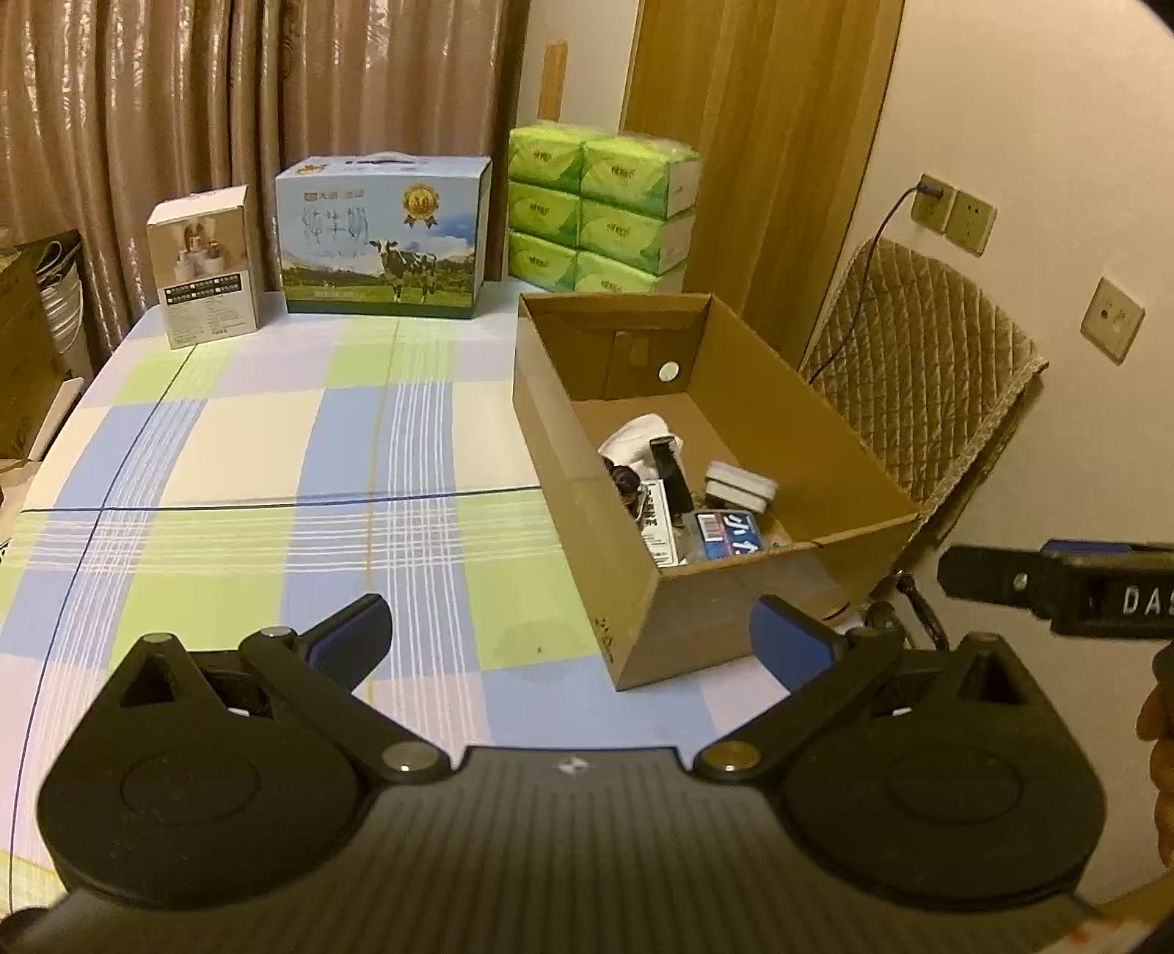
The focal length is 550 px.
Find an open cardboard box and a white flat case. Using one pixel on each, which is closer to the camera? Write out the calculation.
Open cardboard box: at (632, 588), depth ~ 29.7 cm
White flat case: at (740, 481), depth ~ 44.3 cm
Compare the depths: 29.7 < 44.3
Answer: open cardboard box
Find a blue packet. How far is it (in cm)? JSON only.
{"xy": [723, 540], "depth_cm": 38.4}
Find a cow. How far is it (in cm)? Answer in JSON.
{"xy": [396, 266], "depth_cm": 64.8}
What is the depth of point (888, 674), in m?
0.077
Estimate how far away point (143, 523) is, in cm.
38.4
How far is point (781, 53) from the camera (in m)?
0.640
